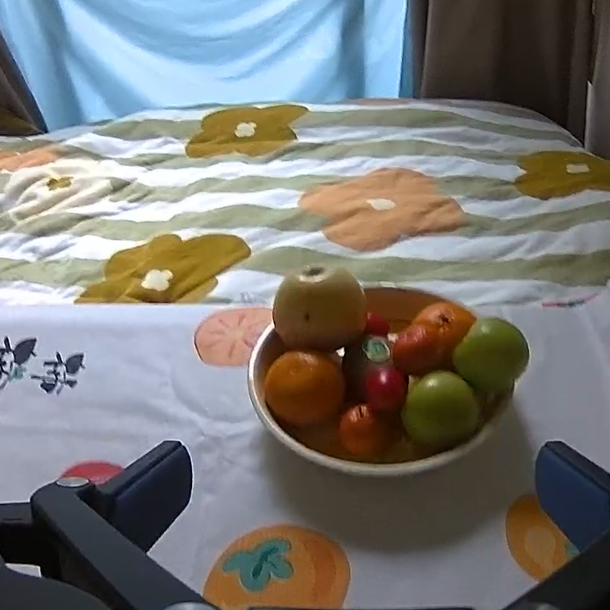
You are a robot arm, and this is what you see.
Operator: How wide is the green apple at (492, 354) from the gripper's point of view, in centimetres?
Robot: about 4.8 centimetres
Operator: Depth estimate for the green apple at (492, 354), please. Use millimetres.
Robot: about 398 millimetres
